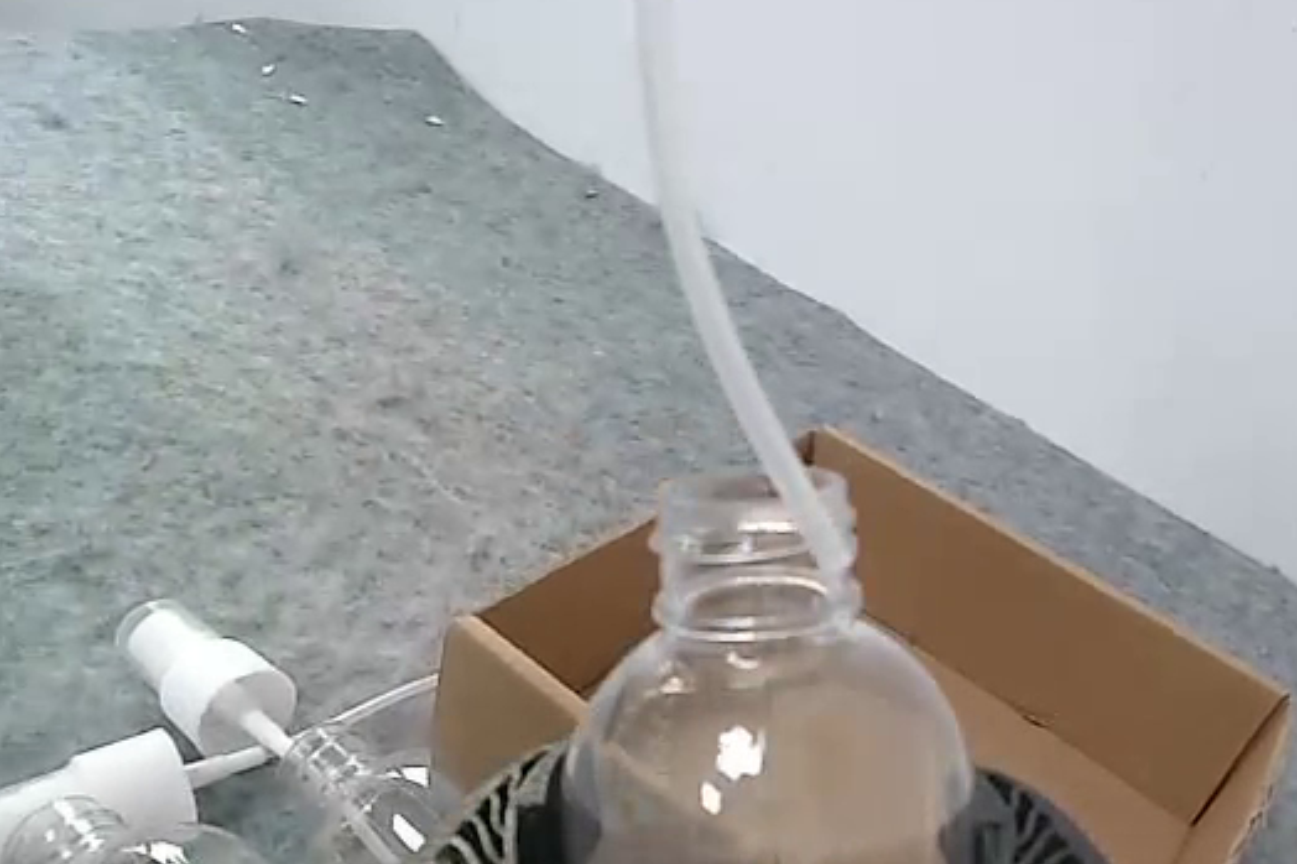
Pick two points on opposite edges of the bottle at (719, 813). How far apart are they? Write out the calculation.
Actual span ≈ 4.2 cm
Edge pixels: (565, 813), (969, 813)
Span in pixels = 969 - 565 = 404 px
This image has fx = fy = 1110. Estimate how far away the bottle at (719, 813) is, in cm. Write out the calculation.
Distance from the camera = focal length · actual span / span in pixels = 1110 · 4.2 / 404 = 11.5 cm
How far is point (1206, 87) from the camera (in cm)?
42.9
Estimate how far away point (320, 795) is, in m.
0.25
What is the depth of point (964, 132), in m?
0.49
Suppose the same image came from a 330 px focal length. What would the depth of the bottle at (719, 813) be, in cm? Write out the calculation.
Distance from the camera = focal length · actual span / span in pixels = 330 · 4.2 / 404 = 3.4 cm
